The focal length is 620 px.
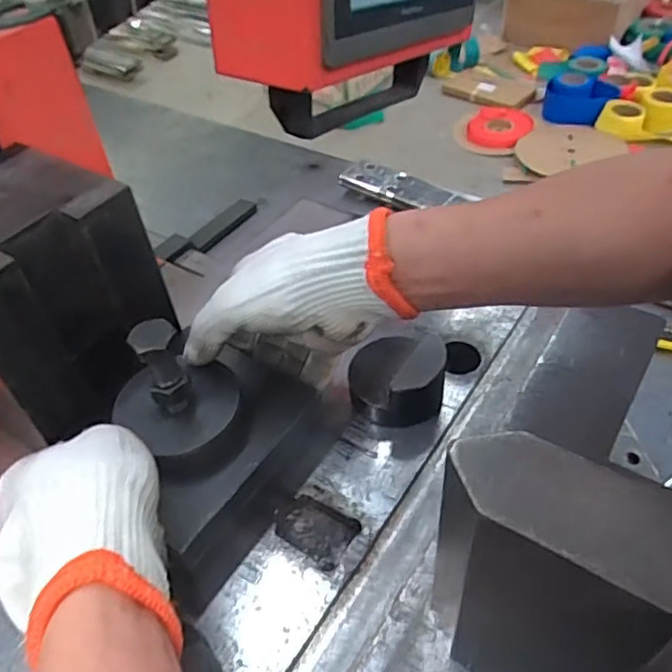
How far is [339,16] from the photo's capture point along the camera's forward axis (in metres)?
0.399

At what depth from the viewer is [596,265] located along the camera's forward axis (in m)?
0.315

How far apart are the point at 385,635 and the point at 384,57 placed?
392 mm

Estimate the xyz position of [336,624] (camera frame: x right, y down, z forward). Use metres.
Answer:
(0.000, 0.159, 0.344)

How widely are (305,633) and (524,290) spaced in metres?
0.222

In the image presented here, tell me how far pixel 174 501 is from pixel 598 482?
0.230 meters

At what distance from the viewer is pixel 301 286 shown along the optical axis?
33.1cm

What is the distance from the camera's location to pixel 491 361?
18.18 inches

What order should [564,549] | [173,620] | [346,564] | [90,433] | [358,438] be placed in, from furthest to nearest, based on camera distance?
[358,438] > [346,564] > [90,433] > [173,620] > [564,549]

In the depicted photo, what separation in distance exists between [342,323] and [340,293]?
1.02 inches

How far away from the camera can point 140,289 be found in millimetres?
402

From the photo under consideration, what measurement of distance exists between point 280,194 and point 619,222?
2.218 feet

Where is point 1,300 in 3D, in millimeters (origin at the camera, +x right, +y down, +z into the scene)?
(-174, -19, 324)

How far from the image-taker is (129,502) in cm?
25.3

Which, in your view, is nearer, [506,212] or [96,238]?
[506,212]

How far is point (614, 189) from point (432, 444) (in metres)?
0.198

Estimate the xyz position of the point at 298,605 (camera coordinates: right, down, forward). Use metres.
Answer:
(-0.021, 0.151, 0.348)

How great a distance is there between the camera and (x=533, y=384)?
443 millimetres

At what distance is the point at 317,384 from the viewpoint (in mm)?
429

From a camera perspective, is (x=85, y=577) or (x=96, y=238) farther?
(x=96, y=238)

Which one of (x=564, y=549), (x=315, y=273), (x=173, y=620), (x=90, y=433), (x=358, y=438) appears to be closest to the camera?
(x=564, y=549)

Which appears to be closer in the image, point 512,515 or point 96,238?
point 512,515

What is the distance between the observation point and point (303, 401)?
41.0 cm
